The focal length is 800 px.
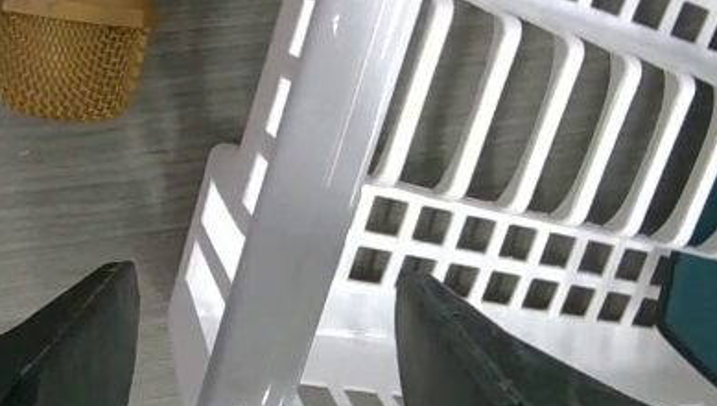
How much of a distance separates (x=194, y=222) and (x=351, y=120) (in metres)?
0.16

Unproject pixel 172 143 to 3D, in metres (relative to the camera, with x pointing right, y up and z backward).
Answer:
(-0.064, 0.021, -0.268)

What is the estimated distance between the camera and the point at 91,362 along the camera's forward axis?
0.11 meters

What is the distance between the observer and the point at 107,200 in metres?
0.27

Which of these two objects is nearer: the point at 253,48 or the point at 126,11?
the point at 126,11

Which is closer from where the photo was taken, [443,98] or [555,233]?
[443,98]

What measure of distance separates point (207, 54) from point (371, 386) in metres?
0.14

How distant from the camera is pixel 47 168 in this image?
254 millimetres

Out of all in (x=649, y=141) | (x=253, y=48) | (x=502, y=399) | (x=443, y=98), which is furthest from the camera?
(x=649, y=141)

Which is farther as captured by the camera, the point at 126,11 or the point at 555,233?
the point at 555,233

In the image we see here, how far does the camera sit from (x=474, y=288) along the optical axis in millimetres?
322

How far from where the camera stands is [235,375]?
0.454ft

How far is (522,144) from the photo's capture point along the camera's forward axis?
0.31 meters

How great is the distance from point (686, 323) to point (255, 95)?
7.93 inches

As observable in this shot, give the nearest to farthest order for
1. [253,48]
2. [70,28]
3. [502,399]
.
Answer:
[502,399]
[70,28]
[253,48]

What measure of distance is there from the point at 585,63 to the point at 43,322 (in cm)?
24.2

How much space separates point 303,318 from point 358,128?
0.113 feet

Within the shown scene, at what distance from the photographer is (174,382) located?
0.30 meters

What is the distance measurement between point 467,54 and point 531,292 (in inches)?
4.16

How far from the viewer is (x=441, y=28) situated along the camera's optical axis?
0.882 feet

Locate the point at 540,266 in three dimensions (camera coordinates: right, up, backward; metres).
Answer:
(0.072, -0.025, -0.331)

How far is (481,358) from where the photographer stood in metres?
0.10

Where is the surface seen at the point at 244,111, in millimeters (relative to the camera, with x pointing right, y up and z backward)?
(-40, 32, -273)
